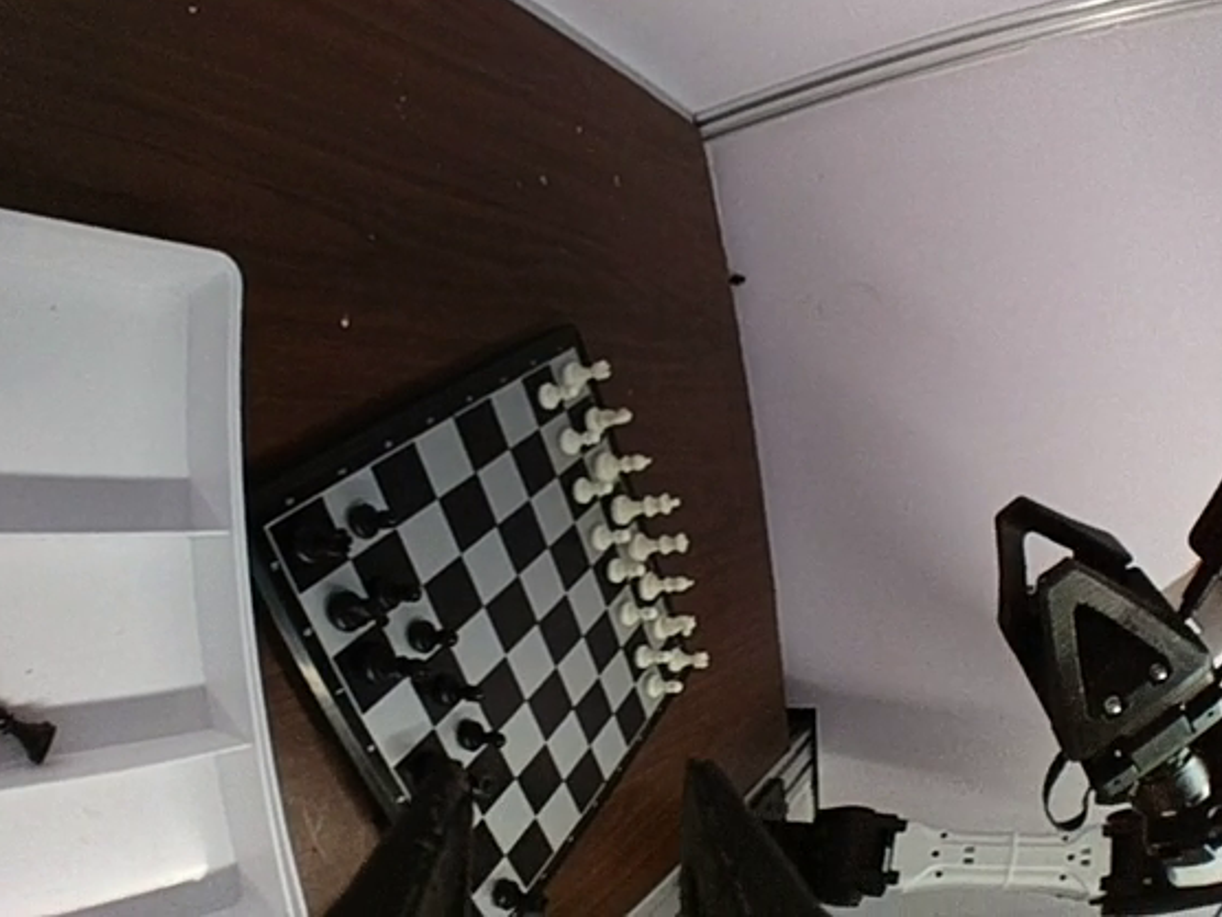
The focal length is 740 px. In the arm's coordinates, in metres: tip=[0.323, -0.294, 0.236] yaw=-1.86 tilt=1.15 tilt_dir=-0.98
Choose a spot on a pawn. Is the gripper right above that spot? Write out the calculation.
Pawn: pixel (36, 735)
Where the gripper would land: (73, 678)
Gap right in the image ≈ -0.016 m
Gap up in the image ≈ -0.021 m
Image right, in the arm's axes = (cos(yaw), sin(yaw)) = (cos(-1.86), sin(-1.86)) = (-0.285, -0.958)
Image up, in the arm's axes = (-sin(yaw), cos(yaw)) = (0.958, -0.285)
Move = gap right × image right + gap up × image up = -0.016 × (-0.285, -0.958) + (-0.021) × (0.958, -0.285) = (-0.016, 0.021) m
Target = tip + move = (0.323, -0.294) + (-0.016, 0.021) = (0.307, -0.273) m
Distance to move = √((-0.016)² + 0.021²) = 0.026 m
Lined up (within 0.02 m)? 0.026 ≥ 0.02, so no
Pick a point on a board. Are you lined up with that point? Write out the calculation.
Board: pixel (471, 471)
Where the gripper would land: (73, 678)
Gap right in the image ≈ 0.188 m
Gap up in the image ≈ 0.122 m
Image right, in the arm's axes = (cos(yaw), sin(yaw)) = (cos(-1.86), sin(-1.86)) = (-0.285, -0.958)
Image up, in the arm's axes = (-sin(yaw), cos(yaw)) = (0.958, -0.285)
Move = gap right × image right + gap up × image up = 0.188 × (-0.285, -0.958) + 0.122 × (0.958, -0.285) = (0.063, -0.215) m
Target = tip + move = (0.323, -0.294) + (0.063, -0.215) = (0.386, -0.509) m
Distance to move = √(0.063² + (-0.215)²) = 0.224 m
Lined up (within 0.02 m)? 0.224 ≥ 0.02, so no
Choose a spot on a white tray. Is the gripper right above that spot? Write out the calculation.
White tray: pixel (47, 493)
Where the gripper would land: (73, 678)
Gap right in the image ≈ -0.020 m
Gap up in the image ≈ 0.064 m
Image right, in the arm's axes = (cos(yaw), sin(yaw)) = (cos(-1.86), sin(-1.86)) = (-0.285, -0.958)
Image up, in the arm's axes = (-sin(yaw), cos(yaw)) = (0.958, -0.285)
Move = gap right × image right + gap up × image up = -0.020 × (-0.285, -0.958) + 0.064 × (0.958, -0.285) = (0.067, 0.001) m
Target = tip + move = (0.323, -0.294) + (0.067, 0.001) = (0.390, -0.293) m
Distance to move = √(0.067² + 0.001²) = 0.067 m
Lined up (within 0.02 m)? 0.067 ≥ 0.02, so no
